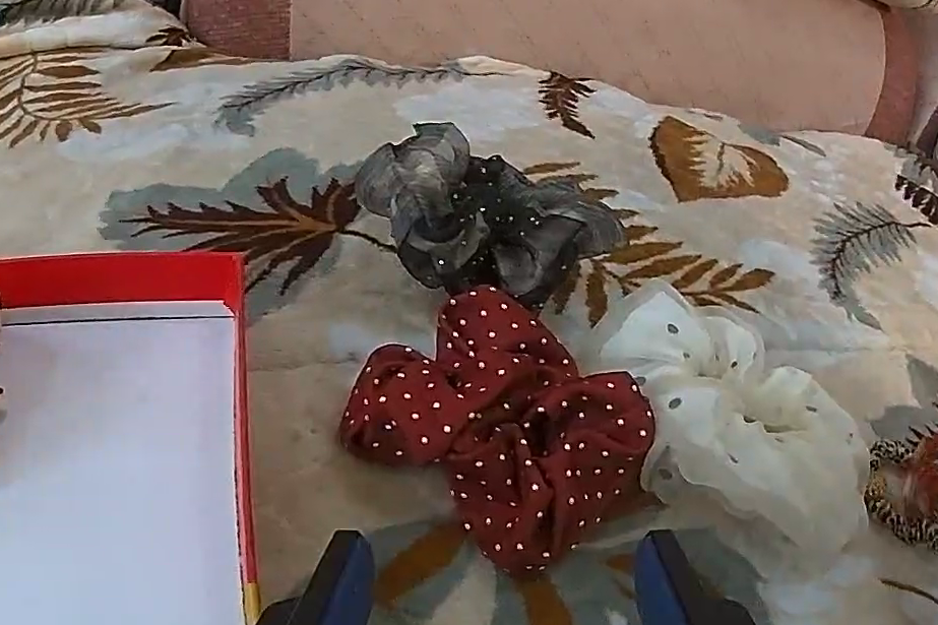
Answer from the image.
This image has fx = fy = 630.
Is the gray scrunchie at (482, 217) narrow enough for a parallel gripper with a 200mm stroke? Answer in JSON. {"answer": true}
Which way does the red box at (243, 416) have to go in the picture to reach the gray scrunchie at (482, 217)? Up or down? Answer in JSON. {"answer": "up"}
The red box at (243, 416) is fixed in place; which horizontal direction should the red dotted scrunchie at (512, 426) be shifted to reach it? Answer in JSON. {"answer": "left"}
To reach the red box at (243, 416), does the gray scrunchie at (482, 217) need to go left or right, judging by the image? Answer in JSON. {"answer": "left"}
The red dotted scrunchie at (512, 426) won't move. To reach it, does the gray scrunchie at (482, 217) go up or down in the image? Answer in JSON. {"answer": "down"}
